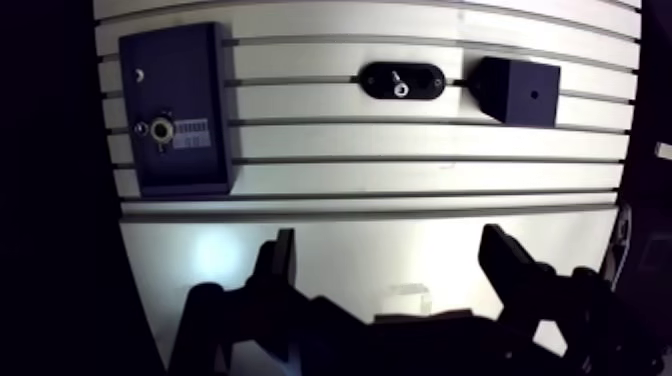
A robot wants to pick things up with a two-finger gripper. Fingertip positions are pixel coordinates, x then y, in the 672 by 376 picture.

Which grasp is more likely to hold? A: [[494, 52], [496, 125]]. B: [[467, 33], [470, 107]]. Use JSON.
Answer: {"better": "A", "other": "misses"}

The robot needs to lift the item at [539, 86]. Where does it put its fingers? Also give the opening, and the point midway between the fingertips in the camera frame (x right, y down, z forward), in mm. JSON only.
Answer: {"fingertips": [[494, 124], [505, 53]], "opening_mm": 88, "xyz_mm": [214, -123, 411]}

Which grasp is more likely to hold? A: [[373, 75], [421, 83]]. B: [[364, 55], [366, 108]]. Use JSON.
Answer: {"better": "A", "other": "slips"}

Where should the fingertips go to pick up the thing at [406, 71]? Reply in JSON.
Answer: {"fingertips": [[401, 54], [404, 111]]}

